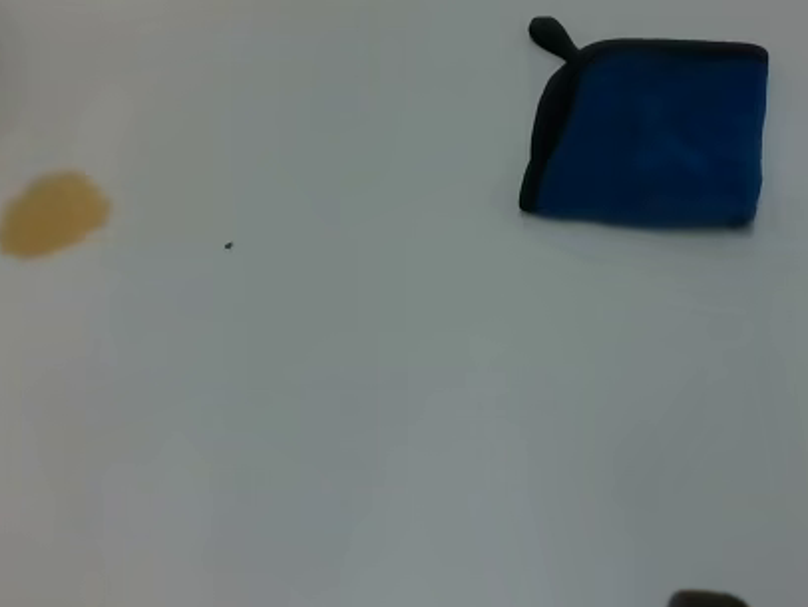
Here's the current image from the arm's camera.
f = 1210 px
Which do you think is wider in real life, the stain or the rag?
(1) the stain
(2) the rag

2

Relative to the stain at <52, 215>, where is the rag at <651, 136> along the camera's left/right, up/down and forward/back axes?
(1) right: 30.0 cm; up: 3.7 cm; back: 2.2 cm
(2) left: 30.0 cm; down: 3.7 cm; back: 2.2 cm
(3) right: 30.0 cm; down: 3.7 cm; back: 2.2 cm
(4) left: 30.0 cm; up: 3.7 cm; back: 2.2 cm

1

